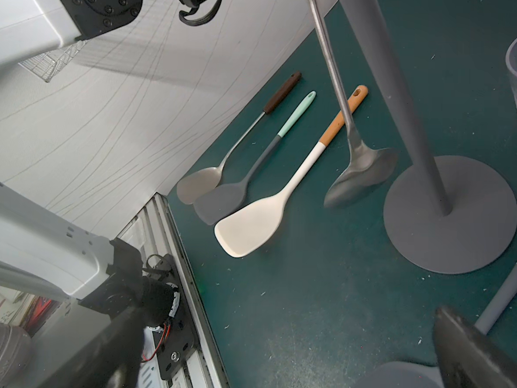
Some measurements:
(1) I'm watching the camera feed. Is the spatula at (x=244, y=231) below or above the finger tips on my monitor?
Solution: The spatula at (x=244, y=231) appears above the finger tips in the frame.
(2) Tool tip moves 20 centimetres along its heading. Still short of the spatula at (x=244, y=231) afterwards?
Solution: yes
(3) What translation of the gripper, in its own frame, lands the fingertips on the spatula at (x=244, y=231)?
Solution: It's 0.07 metres left, 0.22 metres down and 0.31 metres forward in the gripper's frame.
